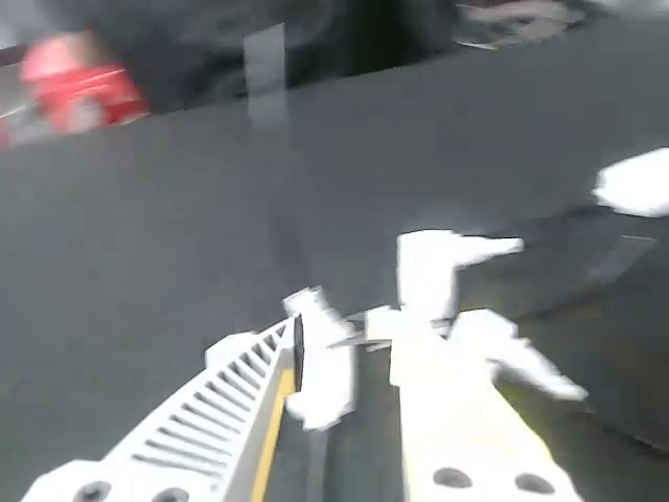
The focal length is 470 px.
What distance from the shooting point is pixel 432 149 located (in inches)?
14.88

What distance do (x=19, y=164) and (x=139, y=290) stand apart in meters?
0.242

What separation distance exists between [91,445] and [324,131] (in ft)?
0.964

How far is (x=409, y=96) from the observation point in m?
0.419

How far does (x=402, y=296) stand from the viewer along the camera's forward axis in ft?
1.011

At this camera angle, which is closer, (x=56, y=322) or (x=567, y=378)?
(x=567, y=378)

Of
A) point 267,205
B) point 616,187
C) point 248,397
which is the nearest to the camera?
point 248,397

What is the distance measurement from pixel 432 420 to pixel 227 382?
4.4cm

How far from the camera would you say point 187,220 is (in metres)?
0.386

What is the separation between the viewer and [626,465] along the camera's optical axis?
23.1 centimetres

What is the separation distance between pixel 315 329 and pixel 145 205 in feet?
0.719

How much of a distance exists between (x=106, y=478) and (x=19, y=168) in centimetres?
50.5

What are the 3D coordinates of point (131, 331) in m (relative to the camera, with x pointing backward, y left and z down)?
(-0.337, 0.143, 0.056)

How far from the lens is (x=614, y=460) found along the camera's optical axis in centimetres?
23.3

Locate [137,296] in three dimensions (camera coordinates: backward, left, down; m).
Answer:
(-0.353, 0.146, 0.033)

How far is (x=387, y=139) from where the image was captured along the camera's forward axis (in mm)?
394

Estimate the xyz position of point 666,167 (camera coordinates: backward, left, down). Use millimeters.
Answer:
(-315, -222, -56)

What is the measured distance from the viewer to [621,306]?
0.905 ft

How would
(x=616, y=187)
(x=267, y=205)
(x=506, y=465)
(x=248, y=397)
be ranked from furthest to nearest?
1. (x=267, y=205)
2. (x=616, y=187)
3. (x=248, y=397)
4. (x=506, y=465)

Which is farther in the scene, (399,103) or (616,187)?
(399,103)

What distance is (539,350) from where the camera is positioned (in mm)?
271

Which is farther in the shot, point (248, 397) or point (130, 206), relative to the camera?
point (130, 206)

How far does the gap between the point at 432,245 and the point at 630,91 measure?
20.9 centimetres
